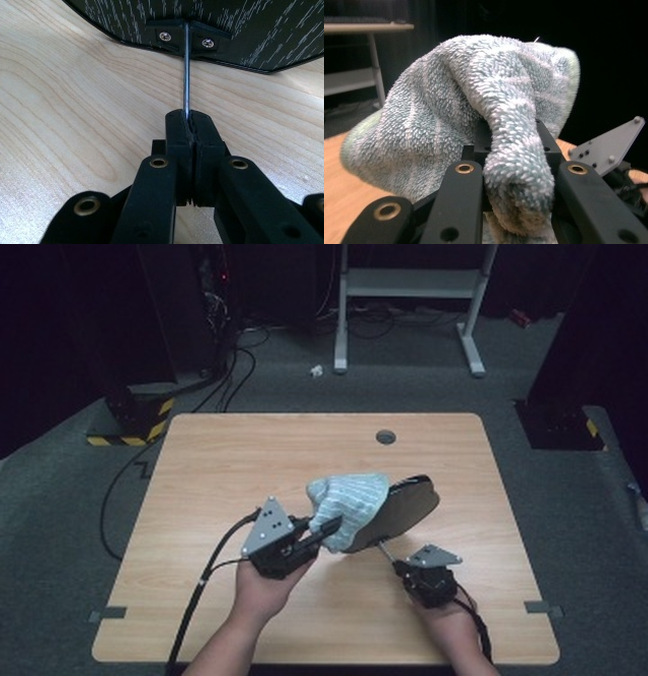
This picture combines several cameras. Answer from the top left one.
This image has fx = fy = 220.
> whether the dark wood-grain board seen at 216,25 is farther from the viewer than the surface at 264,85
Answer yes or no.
No.
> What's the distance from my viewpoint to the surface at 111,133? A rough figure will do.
12 cm.
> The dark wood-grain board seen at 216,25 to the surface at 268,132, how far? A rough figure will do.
Around 6 cm, point to point.
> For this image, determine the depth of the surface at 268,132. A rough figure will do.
About 12 cm from the camera.
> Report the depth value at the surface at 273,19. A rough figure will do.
I'd say 10 cm.
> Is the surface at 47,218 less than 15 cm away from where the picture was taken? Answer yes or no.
Yes.
